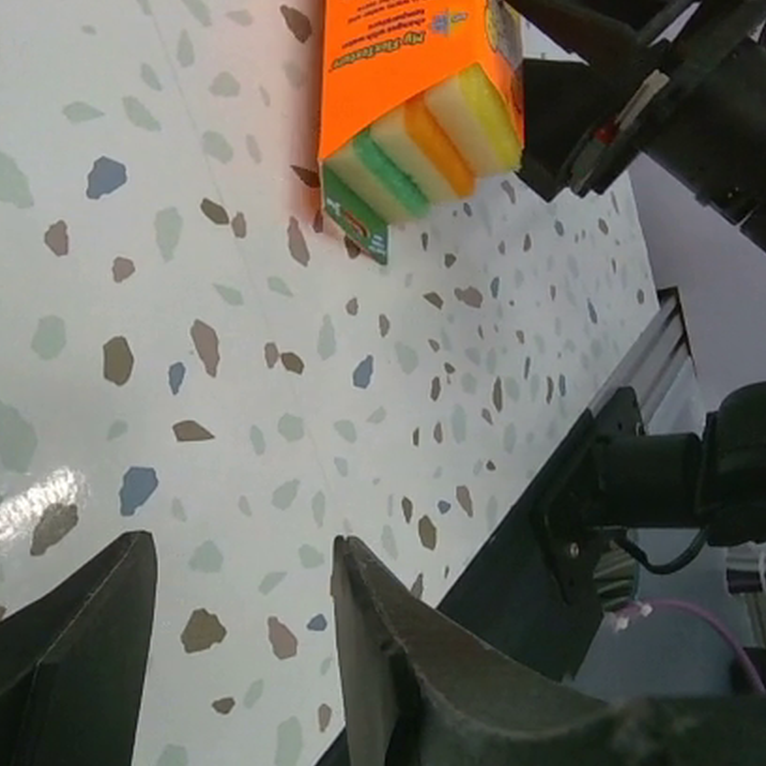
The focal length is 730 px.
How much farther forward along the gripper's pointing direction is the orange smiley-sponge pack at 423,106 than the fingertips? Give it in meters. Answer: 0.197 meters
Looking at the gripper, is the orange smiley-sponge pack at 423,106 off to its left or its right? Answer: Right
